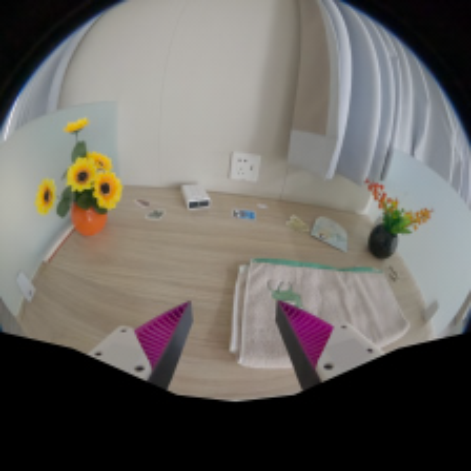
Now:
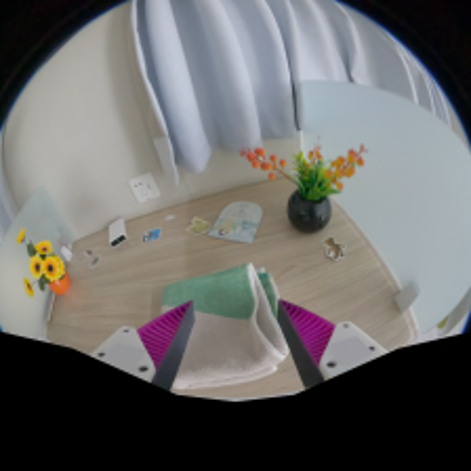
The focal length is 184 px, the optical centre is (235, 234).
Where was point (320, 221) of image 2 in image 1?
[390, 251]
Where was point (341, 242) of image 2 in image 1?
[397, 271]
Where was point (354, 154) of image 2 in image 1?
[426, 211]
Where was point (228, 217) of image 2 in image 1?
[322, 226]
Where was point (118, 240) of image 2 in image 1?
[199, 204]
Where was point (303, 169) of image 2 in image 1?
[393, 210]
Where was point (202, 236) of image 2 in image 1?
[304, 234]
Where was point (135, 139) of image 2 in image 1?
[265, 119]
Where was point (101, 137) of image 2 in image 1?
[231, 95]
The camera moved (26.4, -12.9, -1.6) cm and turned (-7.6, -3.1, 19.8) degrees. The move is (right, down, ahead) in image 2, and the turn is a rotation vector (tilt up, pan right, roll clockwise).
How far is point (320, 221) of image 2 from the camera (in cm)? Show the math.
In image 1: (390, 251)
Lens distortion: too large to triangulate
Depth: about 36.1 cm
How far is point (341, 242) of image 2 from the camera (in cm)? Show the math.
In image 1: (397, 271)
Lens distortion: too large to triangulate
Depth: about 36.4 cm
